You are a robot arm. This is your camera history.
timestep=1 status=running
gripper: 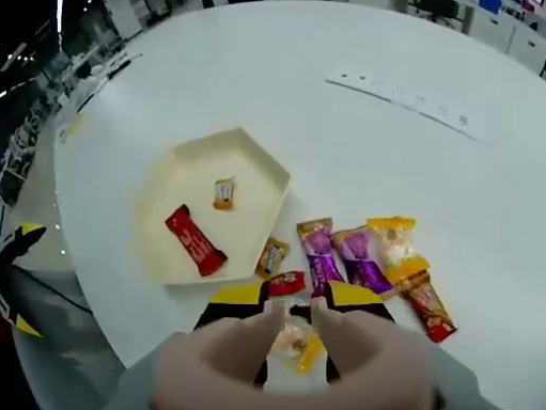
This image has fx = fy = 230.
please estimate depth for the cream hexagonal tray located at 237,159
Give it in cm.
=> about 30.0 cm
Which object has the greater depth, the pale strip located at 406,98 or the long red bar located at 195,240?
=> the pale strip
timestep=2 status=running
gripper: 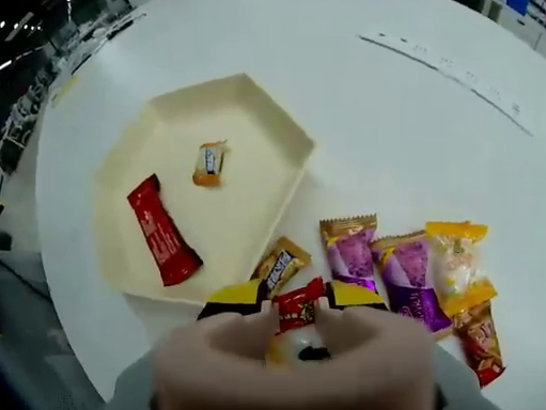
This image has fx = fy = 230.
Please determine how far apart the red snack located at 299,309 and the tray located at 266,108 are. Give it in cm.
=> about 15.2 cm
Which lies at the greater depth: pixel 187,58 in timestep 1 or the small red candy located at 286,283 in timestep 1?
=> pixel 187,58 in timestep 1
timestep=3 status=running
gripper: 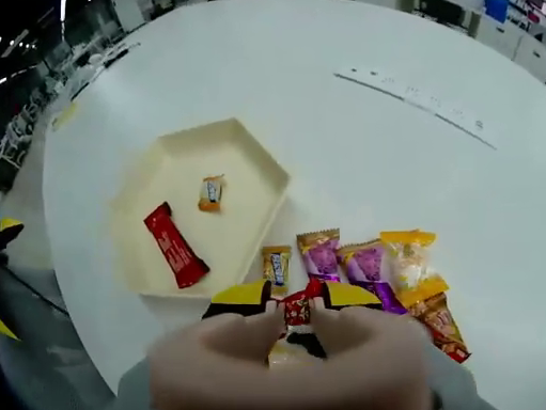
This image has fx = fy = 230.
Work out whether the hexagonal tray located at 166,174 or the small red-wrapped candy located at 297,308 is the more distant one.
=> the hexagonal tray
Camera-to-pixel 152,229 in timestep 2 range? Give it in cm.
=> about 15.7 cm
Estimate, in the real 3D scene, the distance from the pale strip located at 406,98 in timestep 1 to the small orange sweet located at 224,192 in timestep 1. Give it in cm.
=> about 32.4 cm
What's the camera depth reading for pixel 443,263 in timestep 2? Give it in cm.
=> about 11.1 cm
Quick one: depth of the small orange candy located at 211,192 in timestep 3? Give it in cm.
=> about 22.7 cm
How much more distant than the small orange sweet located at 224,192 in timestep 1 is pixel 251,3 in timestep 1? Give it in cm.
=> about 52.8 cm
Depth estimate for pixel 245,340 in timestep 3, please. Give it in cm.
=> about 7.4 cm
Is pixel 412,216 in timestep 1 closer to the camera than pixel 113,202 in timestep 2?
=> no
